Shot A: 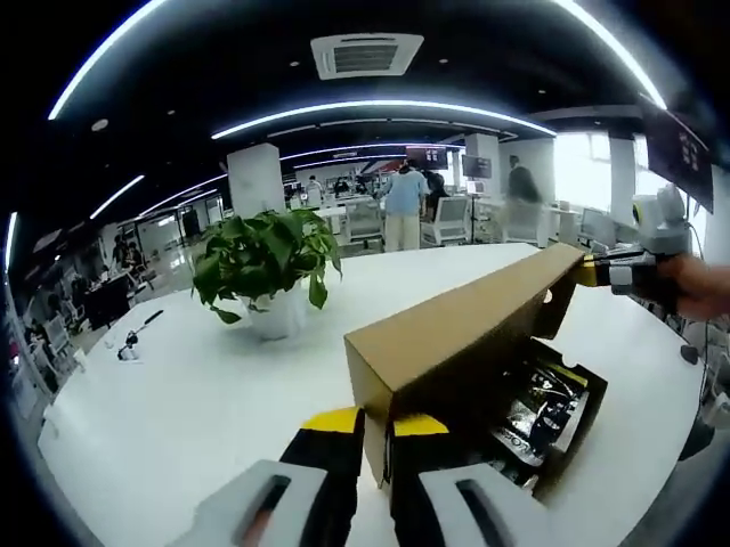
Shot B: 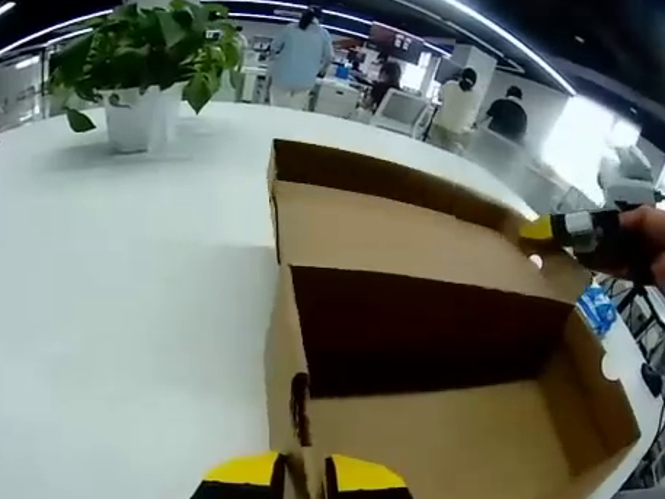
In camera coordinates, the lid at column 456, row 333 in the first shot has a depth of 0.10 m.
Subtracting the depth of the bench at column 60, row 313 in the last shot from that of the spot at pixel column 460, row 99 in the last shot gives 2.63 m.
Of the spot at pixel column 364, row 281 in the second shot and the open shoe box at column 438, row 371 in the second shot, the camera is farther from the open shoe box at column 438, row 371 in the second shot.
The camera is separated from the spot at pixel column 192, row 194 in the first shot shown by 4.02 m.
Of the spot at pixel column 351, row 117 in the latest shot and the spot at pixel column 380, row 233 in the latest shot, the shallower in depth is the spot at pixel column 380, row 233 in the latest shot.
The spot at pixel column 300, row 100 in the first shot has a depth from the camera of 2.65 m.
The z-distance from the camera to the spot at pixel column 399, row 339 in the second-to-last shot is 0.10 m.
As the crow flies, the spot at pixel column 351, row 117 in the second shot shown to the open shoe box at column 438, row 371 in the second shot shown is 3.03 m.
